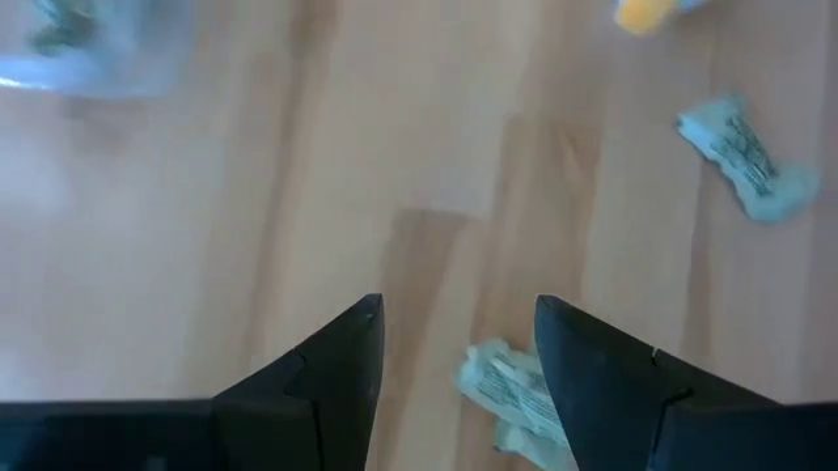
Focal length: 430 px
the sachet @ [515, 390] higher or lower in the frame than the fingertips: lower
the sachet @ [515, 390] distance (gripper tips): 8.8 cm
